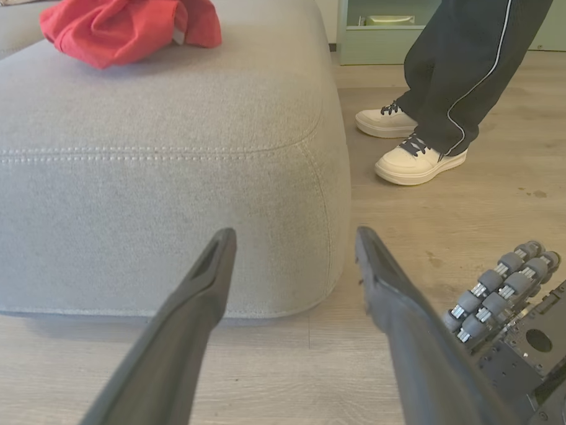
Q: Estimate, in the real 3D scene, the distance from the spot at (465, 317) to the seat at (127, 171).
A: Around 15.1 inches, point to point.
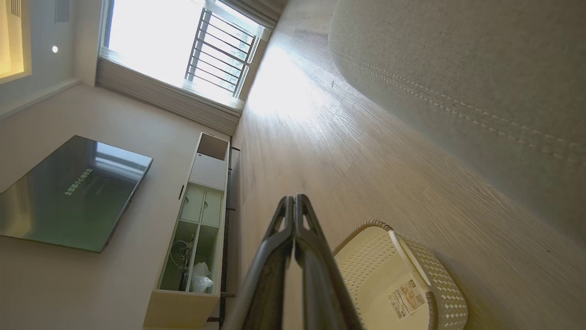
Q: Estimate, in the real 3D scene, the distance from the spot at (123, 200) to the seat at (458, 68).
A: Around 88.5 inches, point to point.
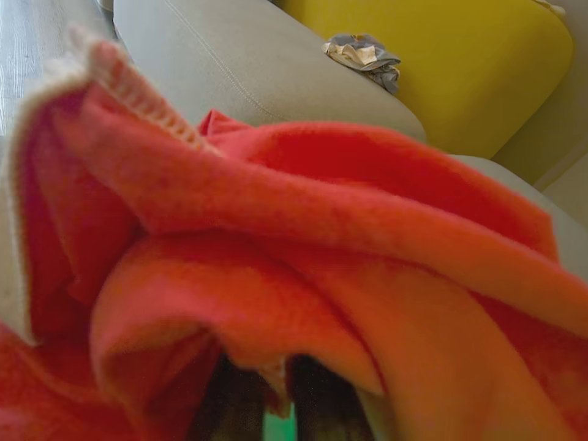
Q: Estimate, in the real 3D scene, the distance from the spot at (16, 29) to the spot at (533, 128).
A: Around 68.4 inches, point to point.
